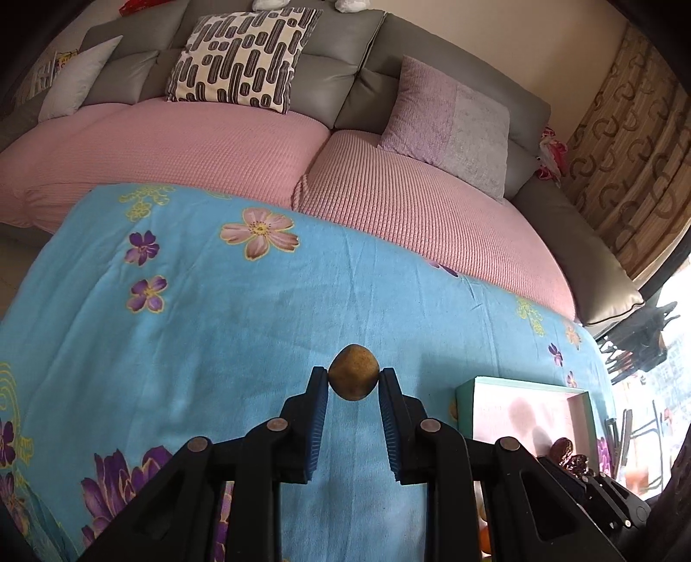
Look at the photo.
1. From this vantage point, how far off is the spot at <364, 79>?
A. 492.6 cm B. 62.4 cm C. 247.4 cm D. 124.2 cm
B
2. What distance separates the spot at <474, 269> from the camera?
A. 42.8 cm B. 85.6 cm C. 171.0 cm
A
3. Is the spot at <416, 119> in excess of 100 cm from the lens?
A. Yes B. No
B
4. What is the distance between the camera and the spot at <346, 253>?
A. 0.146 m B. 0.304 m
B
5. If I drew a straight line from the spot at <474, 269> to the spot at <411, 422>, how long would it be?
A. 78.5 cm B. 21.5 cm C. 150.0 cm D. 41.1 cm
D
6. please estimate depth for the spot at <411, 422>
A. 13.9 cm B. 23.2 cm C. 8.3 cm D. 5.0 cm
C
